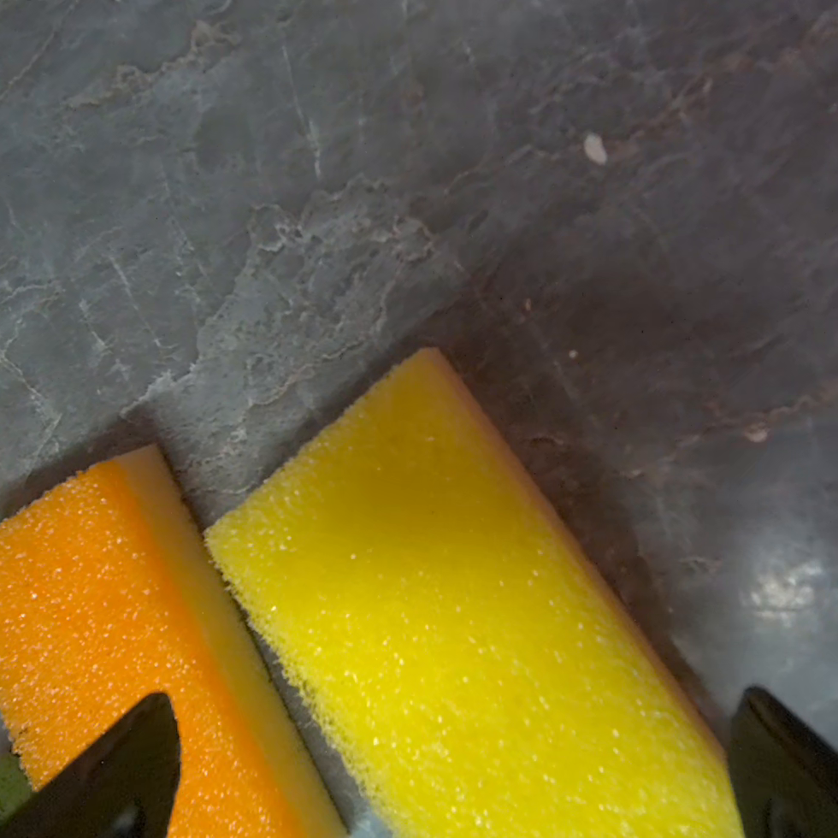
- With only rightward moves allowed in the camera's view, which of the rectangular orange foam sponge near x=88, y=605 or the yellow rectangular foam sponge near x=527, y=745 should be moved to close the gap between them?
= the rectangular orange foam sponge
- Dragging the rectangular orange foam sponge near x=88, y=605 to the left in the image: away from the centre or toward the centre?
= away from the centre
